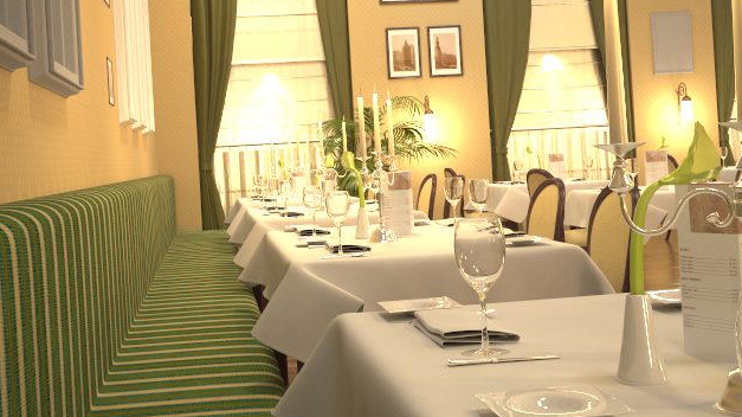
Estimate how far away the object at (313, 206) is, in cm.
471.4
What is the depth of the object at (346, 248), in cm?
395.9
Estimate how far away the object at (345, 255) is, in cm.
365.0
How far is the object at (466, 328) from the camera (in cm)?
199.6
